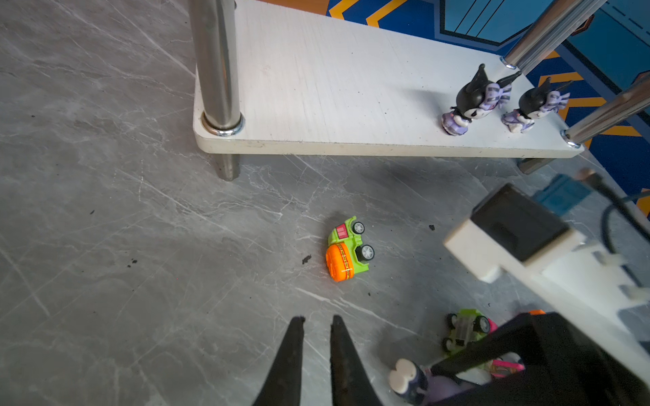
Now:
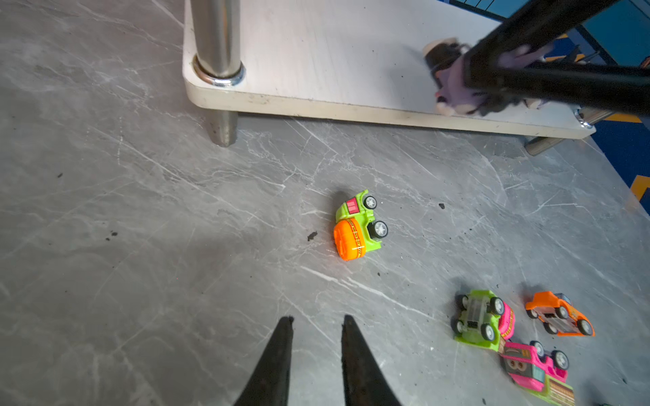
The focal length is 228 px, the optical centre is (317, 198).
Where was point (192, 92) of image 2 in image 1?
[201, 142]
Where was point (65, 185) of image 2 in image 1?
[96, 220]
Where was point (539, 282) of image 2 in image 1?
[533, 300]
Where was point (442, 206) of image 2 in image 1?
[432, 227]
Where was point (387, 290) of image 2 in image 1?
[377, 309]
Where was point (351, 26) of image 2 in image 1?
[339, 72]
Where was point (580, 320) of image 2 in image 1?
hidden
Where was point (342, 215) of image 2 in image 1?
[333, 240]
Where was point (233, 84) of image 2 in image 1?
[234, 133]
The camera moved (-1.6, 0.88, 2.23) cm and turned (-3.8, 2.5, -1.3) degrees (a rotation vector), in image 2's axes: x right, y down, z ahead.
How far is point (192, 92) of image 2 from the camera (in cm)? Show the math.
In image 1: (201, 142)
Lens distortion: small, but non-square pixels can throw off triangulation
Depth ≈ 14.0 cm
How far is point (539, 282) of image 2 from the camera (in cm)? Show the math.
In image 1: (533, 300)
Lens distortion: small, but non-square pixels can throw off triangulation
Depth ≈ 25.7 cm
